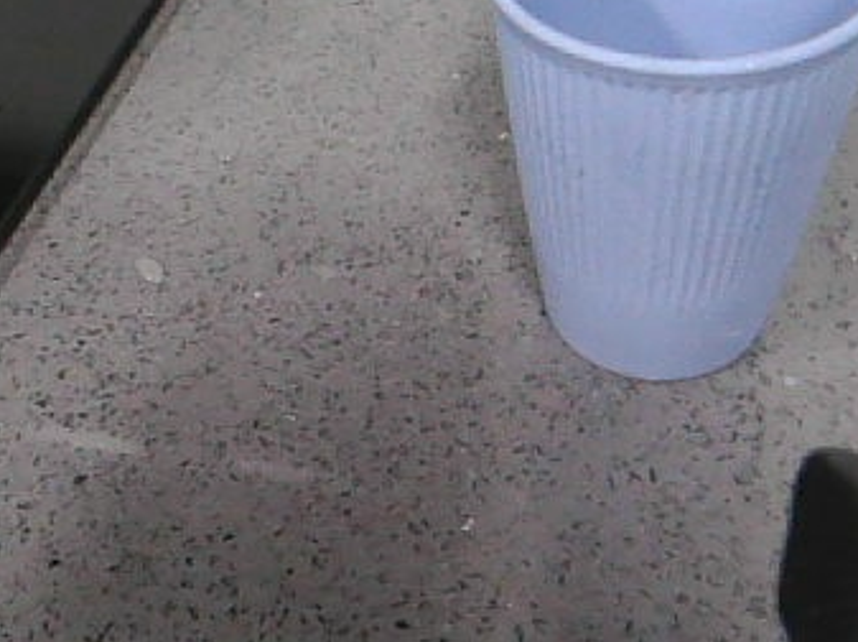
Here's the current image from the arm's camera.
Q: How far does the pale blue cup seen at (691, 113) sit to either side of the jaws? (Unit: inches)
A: Should be 2.4 in to the right.
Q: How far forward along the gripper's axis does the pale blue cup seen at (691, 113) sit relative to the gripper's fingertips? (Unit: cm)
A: Approx. 12.3 cm.
